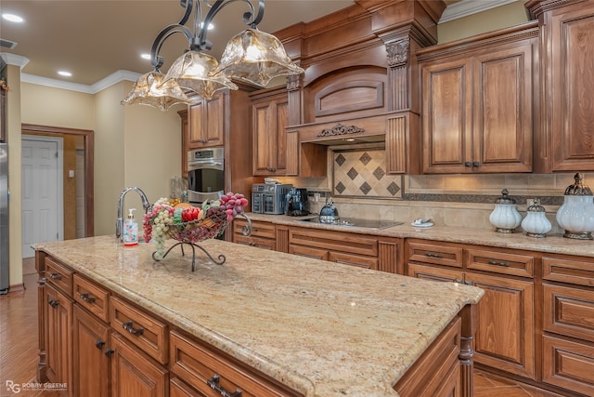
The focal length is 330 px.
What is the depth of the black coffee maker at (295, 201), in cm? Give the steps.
Opposite edges: (296, 187), (296, 216)
Actual size ≈ 32.0 cm
Size in the image = 216 - 187 = 29 px
Distance from the camera = focal length * actual size / size in the image = 330 * 32.0 / 29 = 364.1 cm
